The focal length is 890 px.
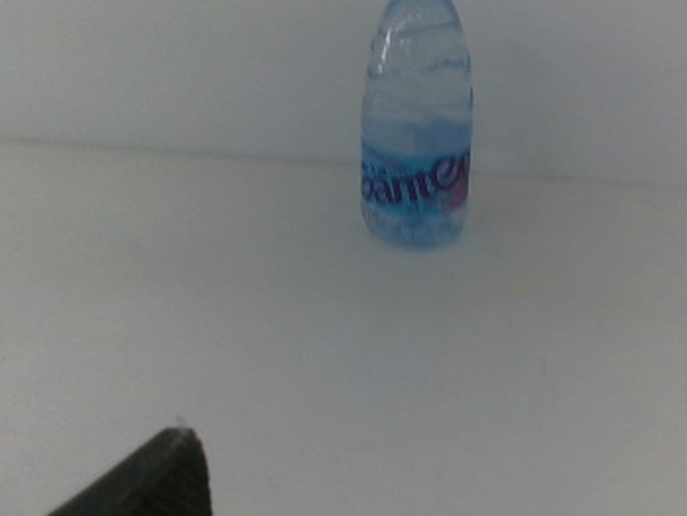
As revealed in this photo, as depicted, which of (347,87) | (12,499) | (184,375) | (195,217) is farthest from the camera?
(347,87)

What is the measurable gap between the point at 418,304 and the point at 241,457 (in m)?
0.150

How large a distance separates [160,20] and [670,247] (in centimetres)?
36.7

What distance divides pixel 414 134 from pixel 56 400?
233 mm

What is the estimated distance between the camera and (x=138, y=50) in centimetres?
62.2

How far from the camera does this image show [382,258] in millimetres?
529

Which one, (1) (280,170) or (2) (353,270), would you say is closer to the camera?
(2) (353,270)

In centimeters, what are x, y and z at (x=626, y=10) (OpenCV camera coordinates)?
(18.7, -16.4, 57.7)

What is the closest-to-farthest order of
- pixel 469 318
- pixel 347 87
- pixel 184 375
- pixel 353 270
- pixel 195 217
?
pixel 184 375, pixel 469 318, pixel 353 270, pixel 195 217, pixel 347 87

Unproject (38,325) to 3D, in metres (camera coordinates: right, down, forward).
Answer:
(-0.150, 0.034, 0.458)

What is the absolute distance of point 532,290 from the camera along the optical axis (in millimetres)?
501

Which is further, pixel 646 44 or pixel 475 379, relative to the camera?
pixel 646 44

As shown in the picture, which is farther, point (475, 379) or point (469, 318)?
point (469, 318)

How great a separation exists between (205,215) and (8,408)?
20.4cm

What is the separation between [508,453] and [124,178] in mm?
353

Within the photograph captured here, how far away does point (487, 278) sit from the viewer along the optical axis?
0.511 m

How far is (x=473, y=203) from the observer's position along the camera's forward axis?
1.974ft

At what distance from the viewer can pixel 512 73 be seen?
60.5 centimetres

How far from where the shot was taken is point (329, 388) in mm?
415

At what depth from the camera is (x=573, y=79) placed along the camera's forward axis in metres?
0.604

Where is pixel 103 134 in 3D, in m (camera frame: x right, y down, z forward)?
(-0.171, -0.088, 0.655)

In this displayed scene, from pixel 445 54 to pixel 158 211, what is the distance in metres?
0.210

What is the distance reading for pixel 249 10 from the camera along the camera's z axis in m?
0.601
